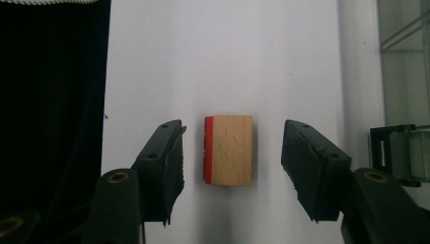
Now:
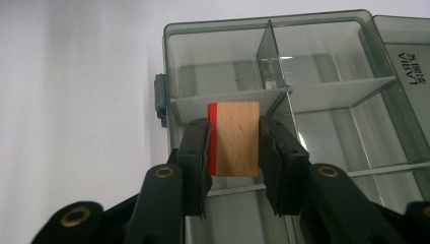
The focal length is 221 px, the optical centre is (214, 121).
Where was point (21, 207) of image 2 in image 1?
[204, 47]
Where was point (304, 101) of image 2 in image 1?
out of view
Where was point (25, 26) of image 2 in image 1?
out of view
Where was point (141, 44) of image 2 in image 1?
out of view
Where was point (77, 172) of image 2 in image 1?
[256, 17]
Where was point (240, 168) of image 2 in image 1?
moved
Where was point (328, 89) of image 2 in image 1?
out of view
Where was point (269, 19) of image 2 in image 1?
out of view
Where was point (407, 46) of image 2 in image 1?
out of view
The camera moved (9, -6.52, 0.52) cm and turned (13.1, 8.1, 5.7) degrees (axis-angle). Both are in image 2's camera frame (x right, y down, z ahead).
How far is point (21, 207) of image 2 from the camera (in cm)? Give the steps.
In image 1: (204, 47)
Lens distortion: small
Without the rotation = (204, 47) rotated by (-13.1, -8.1, -5.7) degrees = (169, 102)
Parallax in x = 169 − 21 = 148 px
Pixels from centre = 169 − 214 = -45 px
Depth = (focal length × move right − pixels from centre × move ahead) / parallax = (221 × 9 − (-45) × 0.52) / 148 = (1989 − (-23.4)) / 148 = 2012.4 / 148 = 13.6 cm
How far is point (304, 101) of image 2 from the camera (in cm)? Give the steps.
In image 1: out of view, so can't triangulate
Depth by eye ≈ 14.0 cm
